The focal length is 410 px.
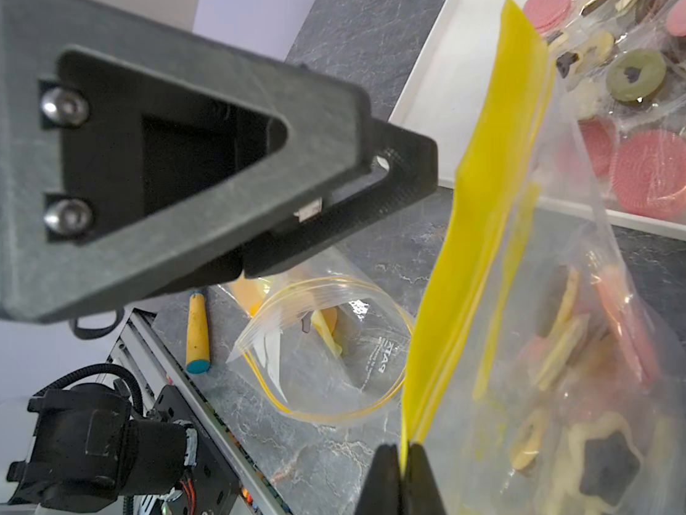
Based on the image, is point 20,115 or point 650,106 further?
point 650,106

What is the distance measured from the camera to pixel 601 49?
269 millimetres

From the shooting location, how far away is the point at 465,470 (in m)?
0.112

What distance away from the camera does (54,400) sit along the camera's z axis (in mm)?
401

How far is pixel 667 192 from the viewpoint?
0.684 feet

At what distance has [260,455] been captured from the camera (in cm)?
40.5

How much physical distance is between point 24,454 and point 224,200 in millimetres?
399

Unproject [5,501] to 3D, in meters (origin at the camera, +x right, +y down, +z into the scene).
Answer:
(-0.254, 0.173, 0.362)

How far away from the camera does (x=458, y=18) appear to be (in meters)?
0.411

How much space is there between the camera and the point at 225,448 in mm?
444

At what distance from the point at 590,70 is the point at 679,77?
0.221ft

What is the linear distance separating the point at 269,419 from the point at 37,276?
35.7 centimetres

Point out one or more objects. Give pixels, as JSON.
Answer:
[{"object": "ziploc bag", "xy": [625, 420]}]

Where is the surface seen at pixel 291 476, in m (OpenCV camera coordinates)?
(-0.041, 0.173, 0.371)

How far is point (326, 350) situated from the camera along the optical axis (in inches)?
15.00

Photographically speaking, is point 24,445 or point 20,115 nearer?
point 20,115

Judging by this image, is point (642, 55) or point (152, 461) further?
point (152, 461)
